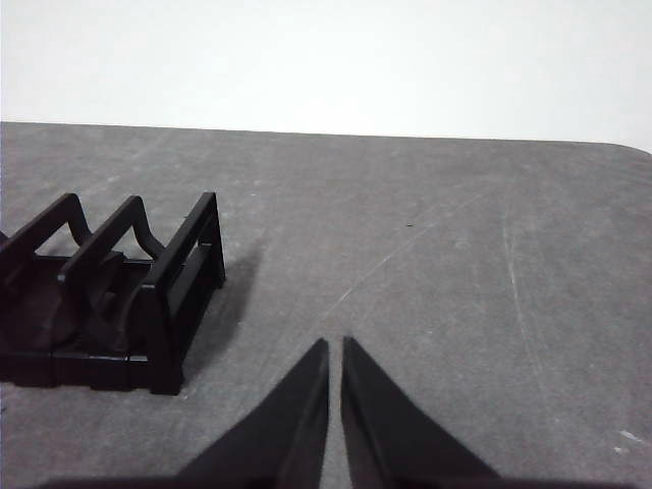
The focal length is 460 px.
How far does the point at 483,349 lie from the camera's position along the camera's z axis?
1.028 ft

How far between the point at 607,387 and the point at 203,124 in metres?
0.65

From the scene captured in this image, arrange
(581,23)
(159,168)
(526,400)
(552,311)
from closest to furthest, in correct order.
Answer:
(526,400), (552,311), (159,168), (581,23)

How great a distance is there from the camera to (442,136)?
725 mm

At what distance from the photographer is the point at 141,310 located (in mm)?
242

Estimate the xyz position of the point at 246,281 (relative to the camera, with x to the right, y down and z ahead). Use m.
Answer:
(-0.072, 0.032, 0.375)

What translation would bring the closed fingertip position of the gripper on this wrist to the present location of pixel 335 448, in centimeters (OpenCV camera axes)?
(0.0, 8.0, 12.2)

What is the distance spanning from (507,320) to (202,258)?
0.23 m

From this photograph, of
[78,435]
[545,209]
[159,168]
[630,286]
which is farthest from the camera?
[159,168]

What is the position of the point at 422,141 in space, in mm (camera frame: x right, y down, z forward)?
(136, -158, 710)

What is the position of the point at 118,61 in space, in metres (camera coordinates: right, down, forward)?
(-0.321, -0.271, 0.688)

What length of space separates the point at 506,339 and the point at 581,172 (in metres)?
0.39

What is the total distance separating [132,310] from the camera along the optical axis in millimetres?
297

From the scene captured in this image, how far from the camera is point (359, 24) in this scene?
0.65 m

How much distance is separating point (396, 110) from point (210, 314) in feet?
1.60

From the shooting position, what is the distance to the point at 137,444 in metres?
0.24

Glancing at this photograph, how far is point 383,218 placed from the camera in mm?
478

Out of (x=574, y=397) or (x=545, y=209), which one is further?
(x=545, y=209)

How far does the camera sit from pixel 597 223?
1.582ft

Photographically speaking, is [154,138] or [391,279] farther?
[154,138]

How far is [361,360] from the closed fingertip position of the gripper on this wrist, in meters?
0.02

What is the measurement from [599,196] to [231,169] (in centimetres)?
44.6

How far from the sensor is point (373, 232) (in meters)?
0.45

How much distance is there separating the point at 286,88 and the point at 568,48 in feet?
1.34

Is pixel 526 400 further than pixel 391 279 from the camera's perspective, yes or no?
No

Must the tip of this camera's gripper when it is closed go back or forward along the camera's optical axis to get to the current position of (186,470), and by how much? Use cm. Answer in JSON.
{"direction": "back", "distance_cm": 5.4}

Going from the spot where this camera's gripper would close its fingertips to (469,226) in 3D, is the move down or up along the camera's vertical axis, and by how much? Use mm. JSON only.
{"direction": "up", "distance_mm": 46}
